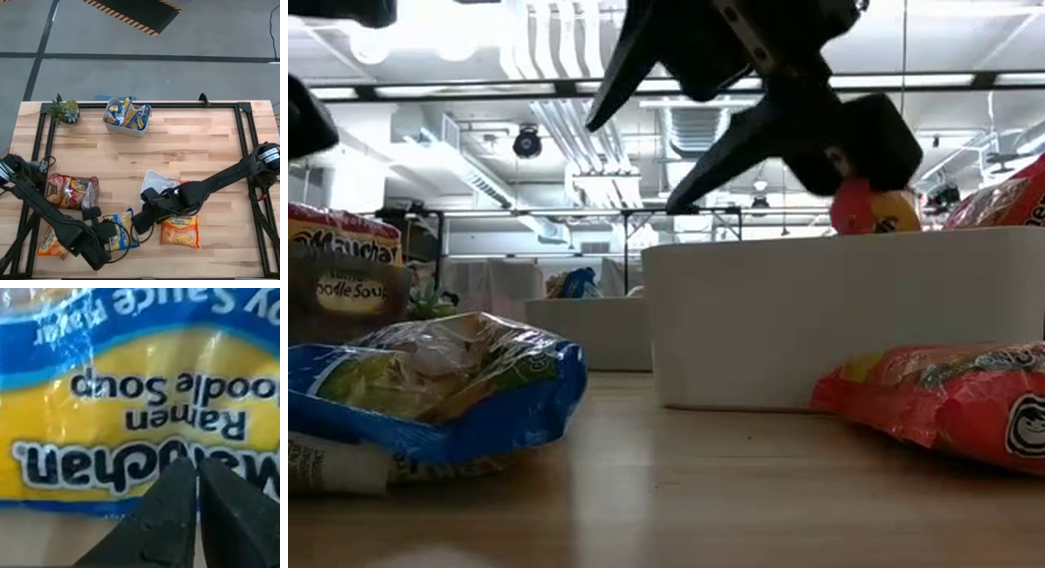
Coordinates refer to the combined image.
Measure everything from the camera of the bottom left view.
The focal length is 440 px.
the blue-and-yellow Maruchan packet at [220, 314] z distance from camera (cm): 11.2
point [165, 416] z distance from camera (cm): 11.8
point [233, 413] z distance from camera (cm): 11.6
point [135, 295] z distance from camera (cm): 11.4
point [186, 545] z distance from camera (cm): 6.6
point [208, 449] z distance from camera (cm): 11.7
